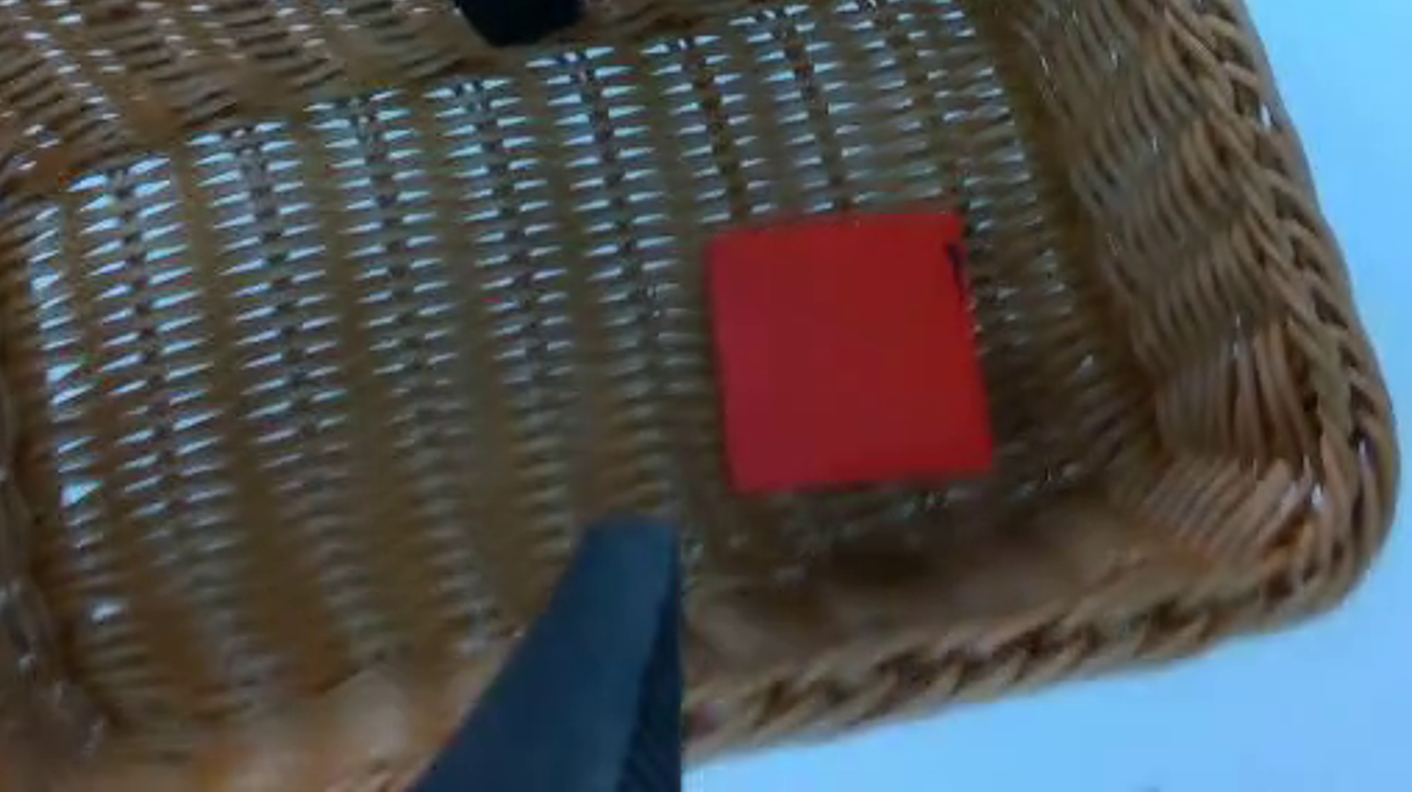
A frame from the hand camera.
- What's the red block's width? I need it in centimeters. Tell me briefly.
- The width across the red block works out to 6.5 centimeters.
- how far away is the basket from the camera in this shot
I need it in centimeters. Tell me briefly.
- From where the picture was taken, the basket is about 47.3 centimeters away.
